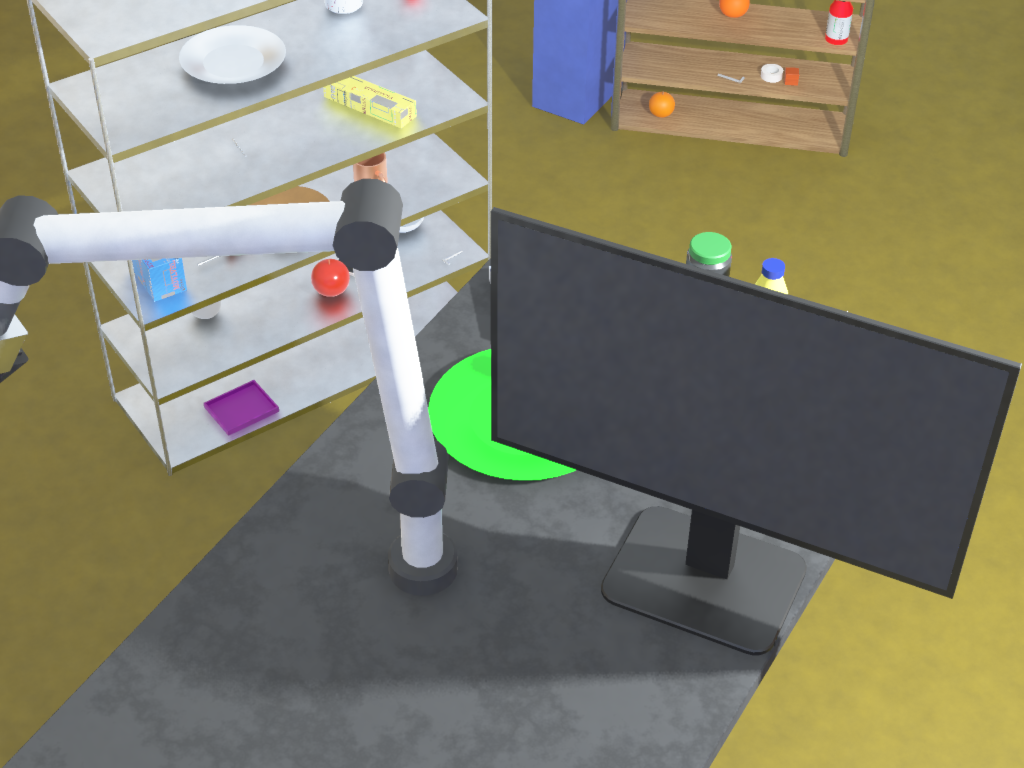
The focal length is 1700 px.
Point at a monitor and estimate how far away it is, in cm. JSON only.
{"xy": [738, 426], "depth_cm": 188.5}
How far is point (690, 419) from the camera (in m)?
1.910
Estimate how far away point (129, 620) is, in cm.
308.2
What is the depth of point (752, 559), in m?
2.097
